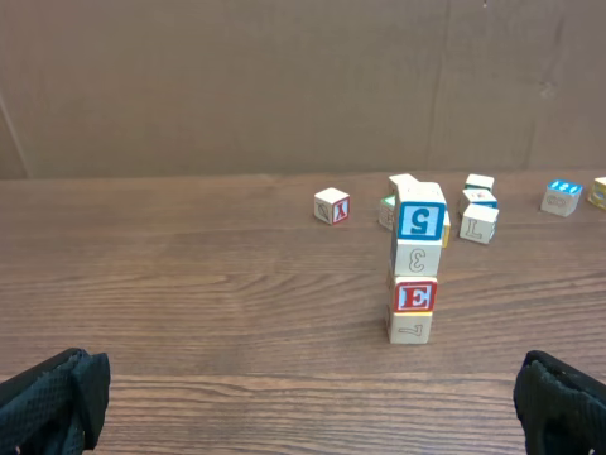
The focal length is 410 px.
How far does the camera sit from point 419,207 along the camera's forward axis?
0.269m

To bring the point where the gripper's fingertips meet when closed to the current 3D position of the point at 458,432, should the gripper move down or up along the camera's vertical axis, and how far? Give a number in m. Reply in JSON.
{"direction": "down", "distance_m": 0.095}

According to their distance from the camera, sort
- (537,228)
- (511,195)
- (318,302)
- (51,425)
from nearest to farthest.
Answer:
1. (51,425)
2. (318,302)
3. (537,228)
4. (511,195)

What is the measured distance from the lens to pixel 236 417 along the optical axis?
0.269m

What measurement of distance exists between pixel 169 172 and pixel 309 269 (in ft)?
1.154

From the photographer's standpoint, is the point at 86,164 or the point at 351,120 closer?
the point at 351,120

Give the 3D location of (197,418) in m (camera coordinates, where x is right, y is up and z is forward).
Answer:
(-0.070, -0.126, 0.268)

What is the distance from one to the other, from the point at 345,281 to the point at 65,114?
0.508 meters

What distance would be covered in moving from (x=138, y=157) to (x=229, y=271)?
1.094ft

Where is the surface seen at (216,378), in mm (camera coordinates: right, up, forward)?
(-63, -110, 296)

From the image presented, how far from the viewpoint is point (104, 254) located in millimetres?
443

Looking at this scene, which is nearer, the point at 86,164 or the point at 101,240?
the point at 101,240

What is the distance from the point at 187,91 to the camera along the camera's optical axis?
0.583 m

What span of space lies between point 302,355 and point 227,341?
0.061 meters

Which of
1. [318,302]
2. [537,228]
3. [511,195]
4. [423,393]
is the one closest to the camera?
[423,393]

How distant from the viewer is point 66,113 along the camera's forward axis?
2.002ft

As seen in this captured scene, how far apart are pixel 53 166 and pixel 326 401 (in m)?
0.607

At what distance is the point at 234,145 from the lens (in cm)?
62.1

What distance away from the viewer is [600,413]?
66mm

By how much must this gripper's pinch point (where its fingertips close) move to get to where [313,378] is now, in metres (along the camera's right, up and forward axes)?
(0.010, -0.075, 0.199)

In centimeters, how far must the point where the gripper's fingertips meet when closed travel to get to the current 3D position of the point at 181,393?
22.3

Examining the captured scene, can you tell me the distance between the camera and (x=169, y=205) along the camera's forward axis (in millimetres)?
539

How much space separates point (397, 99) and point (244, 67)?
0.707 feet

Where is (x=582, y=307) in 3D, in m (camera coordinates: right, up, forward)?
(0.239, -0.069, 0.351)

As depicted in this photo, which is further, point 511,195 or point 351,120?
point 351,120

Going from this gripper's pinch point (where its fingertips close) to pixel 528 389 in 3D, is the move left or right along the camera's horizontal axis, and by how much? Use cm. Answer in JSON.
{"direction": "right", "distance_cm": 4.8}

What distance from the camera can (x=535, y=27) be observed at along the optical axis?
51.8cm
